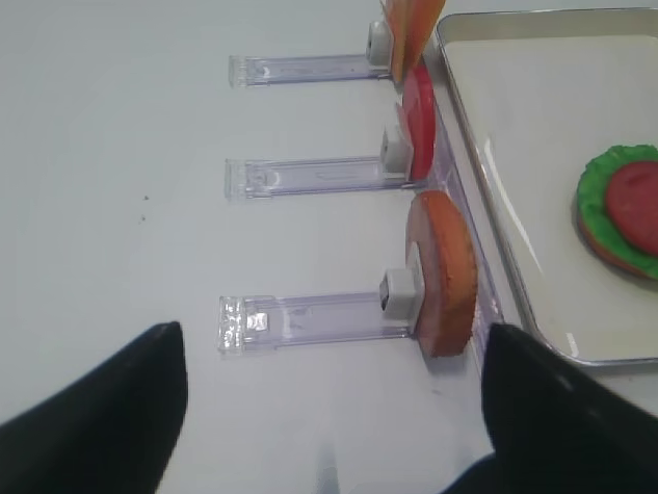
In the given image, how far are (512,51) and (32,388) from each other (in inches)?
19.26

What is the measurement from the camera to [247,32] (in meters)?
0.515

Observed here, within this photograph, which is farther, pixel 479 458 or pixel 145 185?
pixel 145 185

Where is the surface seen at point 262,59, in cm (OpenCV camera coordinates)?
(-6.5, -18.3, 49.2)

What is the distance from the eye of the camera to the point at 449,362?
32.9cm

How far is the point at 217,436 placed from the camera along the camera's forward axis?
0.304 meters

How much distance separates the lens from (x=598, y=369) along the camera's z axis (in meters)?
0.326

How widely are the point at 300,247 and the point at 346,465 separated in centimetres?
15.0

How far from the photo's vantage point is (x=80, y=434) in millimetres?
82

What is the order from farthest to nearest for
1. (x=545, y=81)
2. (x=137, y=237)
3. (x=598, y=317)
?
1. (x=545, y=81)
2. (x=137, y=237)
3. (x=598, y=317)

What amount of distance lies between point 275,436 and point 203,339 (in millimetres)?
78

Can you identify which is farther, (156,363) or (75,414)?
(156,363)

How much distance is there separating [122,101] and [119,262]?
173 millimetres

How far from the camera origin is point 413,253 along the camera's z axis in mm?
312

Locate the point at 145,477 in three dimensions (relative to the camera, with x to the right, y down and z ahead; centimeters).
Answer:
(-3.8, 4.8, 10.9)

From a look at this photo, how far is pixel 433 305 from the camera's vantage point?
0.277 meters

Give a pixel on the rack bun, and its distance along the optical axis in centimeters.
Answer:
(447, 270), 25.7 centimeters

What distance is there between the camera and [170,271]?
363 mm
